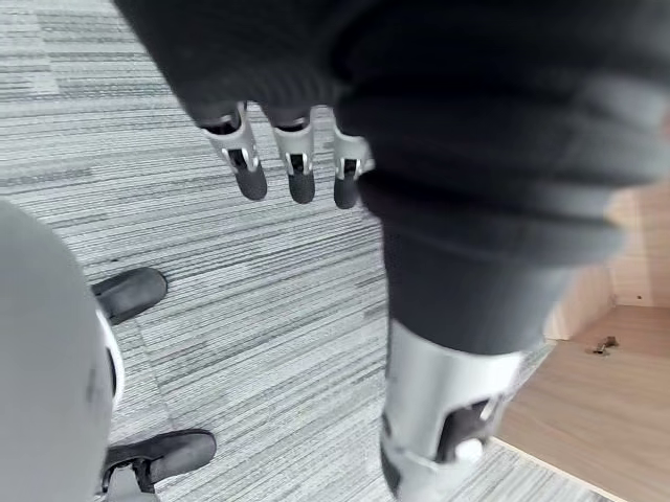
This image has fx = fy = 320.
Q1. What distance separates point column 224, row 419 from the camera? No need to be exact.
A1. Approximately 56 centimeters

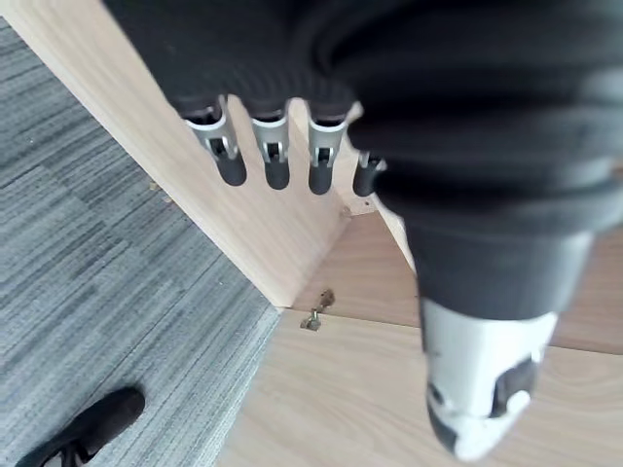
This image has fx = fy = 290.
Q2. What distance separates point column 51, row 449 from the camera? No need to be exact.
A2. Approximately 44 centimeters

